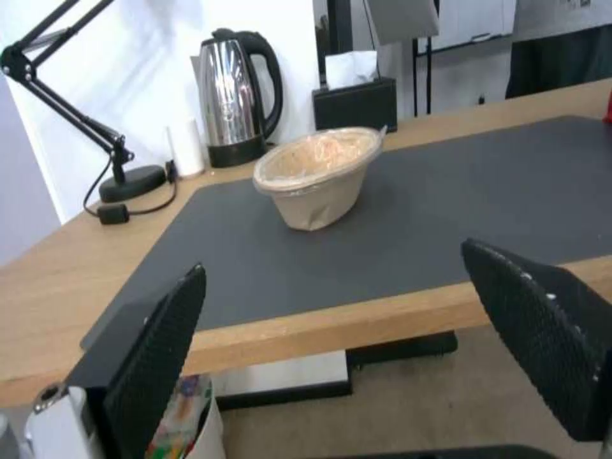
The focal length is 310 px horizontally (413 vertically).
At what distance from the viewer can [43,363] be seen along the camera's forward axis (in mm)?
258

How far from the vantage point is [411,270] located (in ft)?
0.903

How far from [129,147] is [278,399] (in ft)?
2.854

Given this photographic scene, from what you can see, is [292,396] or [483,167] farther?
[292,396]

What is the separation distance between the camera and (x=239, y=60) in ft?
2.307

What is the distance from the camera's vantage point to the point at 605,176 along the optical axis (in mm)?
361

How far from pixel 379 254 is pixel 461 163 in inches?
10.39

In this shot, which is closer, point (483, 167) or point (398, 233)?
point (398, 233)

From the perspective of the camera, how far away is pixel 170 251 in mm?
401

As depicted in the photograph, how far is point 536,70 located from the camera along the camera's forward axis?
46.34 inches

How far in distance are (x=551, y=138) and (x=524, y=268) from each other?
558 millimetres

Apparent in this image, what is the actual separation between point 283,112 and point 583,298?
2.723 ft

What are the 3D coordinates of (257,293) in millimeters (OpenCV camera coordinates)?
(-44, 41, 287)

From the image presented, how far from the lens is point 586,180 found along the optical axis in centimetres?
36.0

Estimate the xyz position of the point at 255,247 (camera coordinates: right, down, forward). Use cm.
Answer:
(-6.0, 1.1, 36.8)

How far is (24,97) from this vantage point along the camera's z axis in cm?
85.1

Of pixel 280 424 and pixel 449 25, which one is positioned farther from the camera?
pixel 449 25
